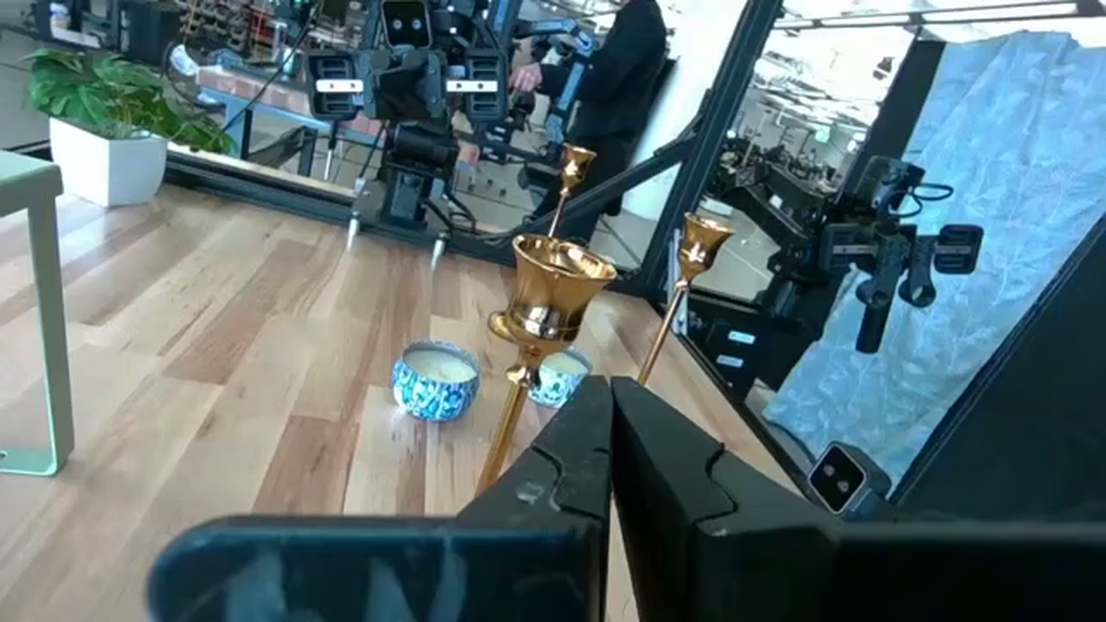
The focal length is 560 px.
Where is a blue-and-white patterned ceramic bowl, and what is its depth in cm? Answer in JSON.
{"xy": [432, 396], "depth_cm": 38.7}
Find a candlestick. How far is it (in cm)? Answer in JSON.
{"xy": [704, 239], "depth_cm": 33.3}
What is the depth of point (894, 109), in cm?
185.3
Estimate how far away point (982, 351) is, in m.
2.168
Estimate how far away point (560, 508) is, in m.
0.060
